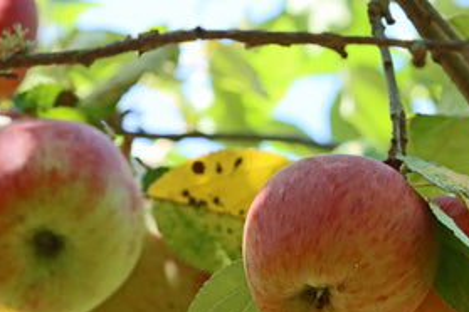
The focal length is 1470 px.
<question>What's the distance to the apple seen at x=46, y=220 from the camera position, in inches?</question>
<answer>21.2 in</answer>
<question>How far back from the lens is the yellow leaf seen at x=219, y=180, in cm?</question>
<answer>58.0 cm</answer>
